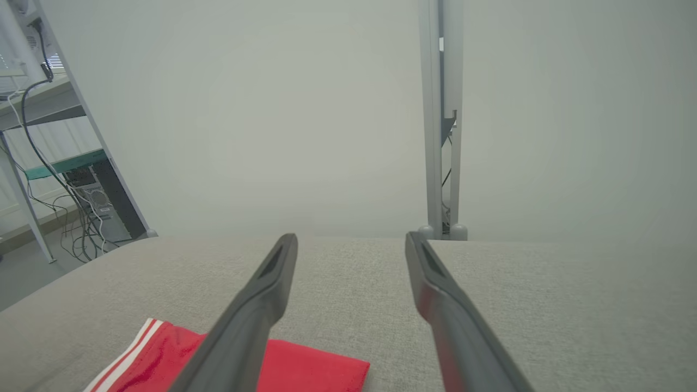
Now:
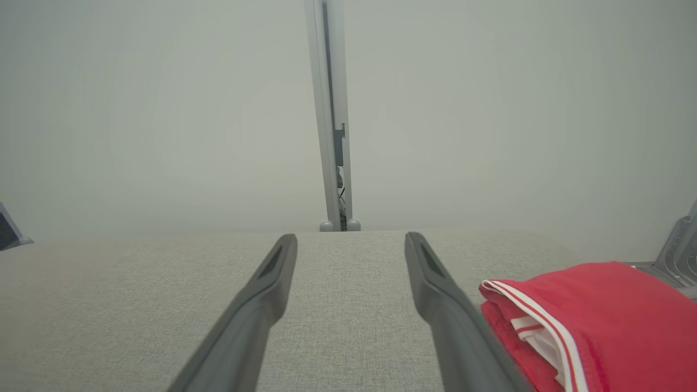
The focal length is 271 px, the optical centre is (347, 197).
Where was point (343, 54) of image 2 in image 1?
[456, 27]
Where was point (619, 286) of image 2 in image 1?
out of view
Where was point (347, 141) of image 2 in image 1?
[458, 133]
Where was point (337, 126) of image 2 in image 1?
[447, 114]
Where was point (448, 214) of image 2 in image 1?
[594, 224]
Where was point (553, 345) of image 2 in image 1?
out of view
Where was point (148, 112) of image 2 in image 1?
[250, 112]
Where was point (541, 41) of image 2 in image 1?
out of view
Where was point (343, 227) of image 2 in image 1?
[445, 233]
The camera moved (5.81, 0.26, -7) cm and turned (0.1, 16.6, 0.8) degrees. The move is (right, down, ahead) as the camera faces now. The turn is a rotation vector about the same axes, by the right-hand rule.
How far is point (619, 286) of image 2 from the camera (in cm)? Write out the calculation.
Match in image 1: out of view, so can't triangulate
Depth ≈ 23.5 cm
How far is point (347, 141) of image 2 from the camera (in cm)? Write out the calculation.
Match in image 1: (458, 133)
Lens distortion: small
With the camera's turn undone = (458, 133) rotated by (-0.1, -16.6, -0.8) degrees = (373, 137)
Disparity in x = 373 − 347 = 26 px
Pixels from centre = 373 − 347 = 26 px
Depth = (focal length × move right − pixels from centre × move ahead) / disparity = (271 × 5.81 − 26 × (-7)) / 26 = (1574.51 − (-182)) / 26 = 1756.51 / 26 = 67.6 cm
